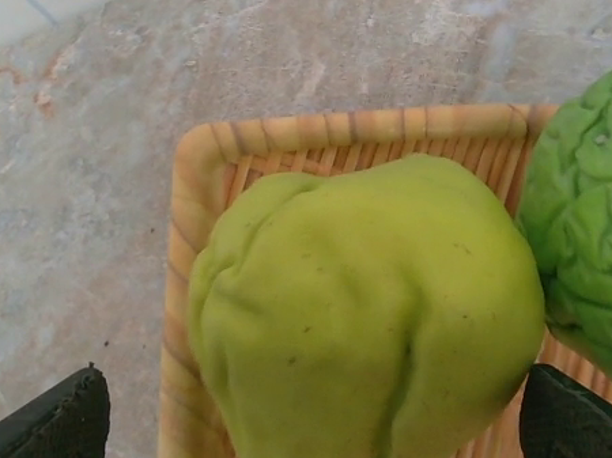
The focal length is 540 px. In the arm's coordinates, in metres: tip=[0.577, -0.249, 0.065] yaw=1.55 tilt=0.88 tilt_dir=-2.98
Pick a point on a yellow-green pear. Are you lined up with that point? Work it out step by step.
Yellow-green pear: pixel (363, 318)
Where the gripper would land if lowered vertically: (314, 395)
Gap right in the picture ≈ 0.012 m
Gap up in the picture ≈ 0.009 m
Picture right, in the arm's axes = (cos(yaw), sin(yaw)) = (cos(1.55), sin(1.55)) = (0.021, 1.000)
Picture up, in the arm's axes = (-sin(yaw), cos(yaw)) = (-1.000, 0.021)
Move = gap right × picture right + gap up × picture up = 0.012 × (0.021, 1.000) + 0.009 × (-1.000, 0.021) = (-0.009, 0.012) m
New position = tip + move = (0.577, -0.249) + (-0.009, 0.012) = (0.568, -0.237) m
Distance to move = √((-0.009)² + 0.012²) = 0.015 m
Lined up (within 0.02 m)? 0.015 < 0.02, so yes
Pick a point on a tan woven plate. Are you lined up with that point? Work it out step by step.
Tan woven plate: pixel (181, 393)
Where the gripper would land if lowered vertically: (314, 395)
Gap right in the picture ≈ -0.037 m
Gap up in the picture ≈ 0.002 m
Picture right, in the arm's axes = (cos(yaw), sin(yaw)) = (cos(1.55), sin(1.55)) = (0.021, 1.000)
Picture up, in the arm's axes = (-sin(yaw), cos(yaw)) = (-1.000, 0.021)
Move = gap right × picture right + gap up × picture up = -0.037 × (0.021, 1.000) + 0.002 × (-1.000, 0.021) = (-0.003, -0.037) m
New position = tip + move = (0.577, -0.249) + (-0.003, -0.037) = (0.574, -0.286) m
Distance to move = √((-0.003)² + (-0.037)²) = 0.037 m
Lined up (within 0.02 m)? 0.037 ≥ 0.02, so no
